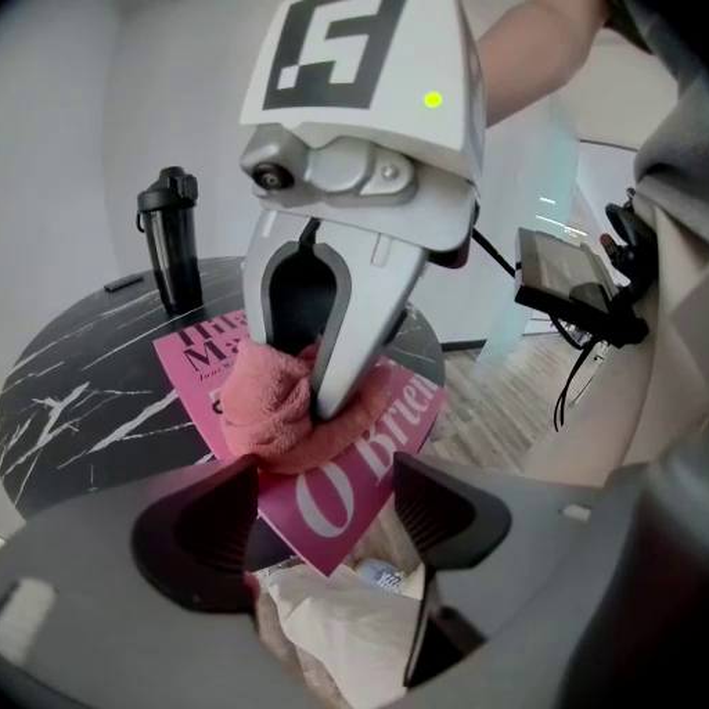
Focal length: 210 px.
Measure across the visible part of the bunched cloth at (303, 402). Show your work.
Physical size: about 7.3 cm
Edges: (298, 472), (308, 347)
Size in pixels = sqrt((308 - 298)^2 + (472 - 347)^2) = 125 px
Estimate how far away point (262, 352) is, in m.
0.098
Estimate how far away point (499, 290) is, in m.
1.250
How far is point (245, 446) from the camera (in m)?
0.093
